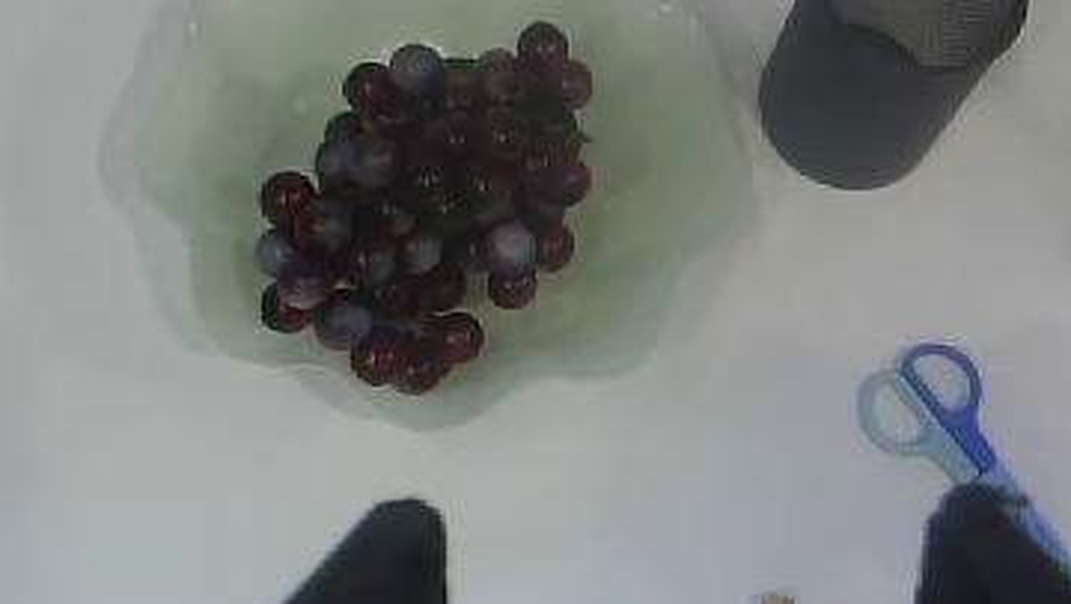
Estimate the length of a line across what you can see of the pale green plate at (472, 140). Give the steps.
Actual size ~ 21.2 cm
Edge pixels: (177, 226), (717, 70)
Size in the image = sqrt((717 - 177)**2 + (226 - 70)**2) = 562 px
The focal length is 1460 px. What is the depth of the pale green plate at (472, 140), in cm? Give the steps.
Depth = focal length * actual size / size in the image = 1460 * 21.2 / 562 = 55.1 cm
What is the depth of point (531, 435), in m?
0.559
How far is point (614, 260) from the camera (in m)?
0.568
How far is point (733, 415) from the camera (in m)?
0.576
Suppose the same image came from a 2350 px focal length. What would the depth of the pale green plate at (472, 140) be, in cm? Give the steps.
Depth = focal length * actual size / size in the image = 2350 * 21.2 / 562 = 88.6 cm
